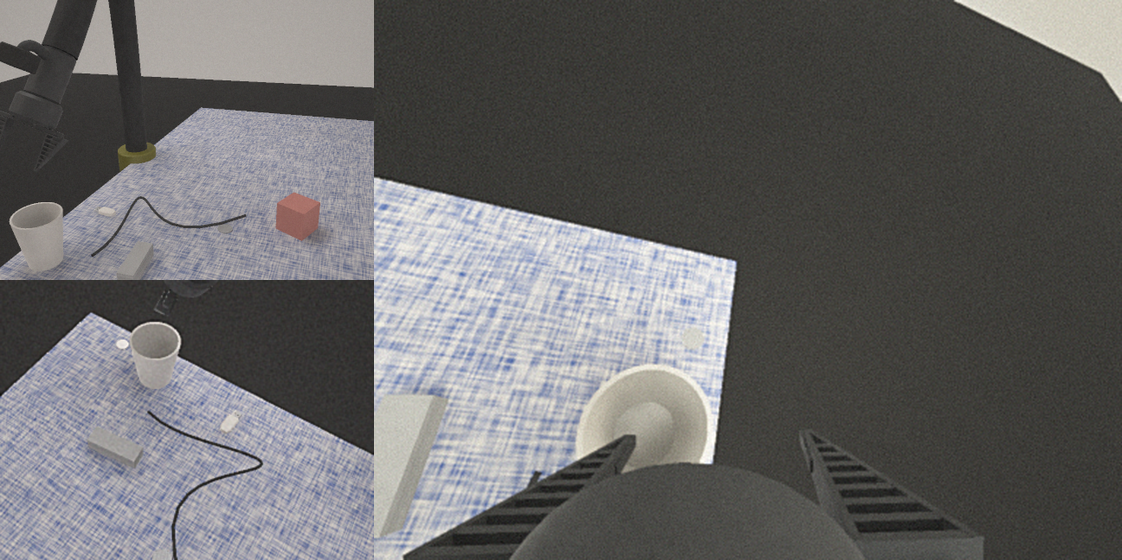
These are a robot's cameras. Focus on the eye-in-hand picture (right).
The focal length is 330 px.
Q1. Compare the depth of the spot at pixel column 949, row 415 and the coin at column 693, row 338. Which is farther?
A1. The spot at pixel column 949, row 415 is the farther one.

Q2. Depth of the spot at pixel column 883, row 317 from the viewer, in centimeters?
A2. 139.3 centimeters from the camera.

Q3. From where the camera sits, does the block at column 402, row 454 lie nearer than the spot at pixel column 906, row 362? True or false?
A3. true

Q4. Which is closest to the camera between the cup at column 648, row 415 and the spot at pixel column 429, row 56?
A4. The cup at column 648, row 415 is nearer.

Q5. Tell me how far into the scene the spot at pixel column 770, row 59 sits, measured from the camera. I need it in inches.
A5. The camera is 77.7 inches from the spot at pixel column 770, row 59.

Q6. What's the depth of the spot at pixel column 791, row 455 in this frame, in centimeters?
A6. It's 104.7 centimeters away.

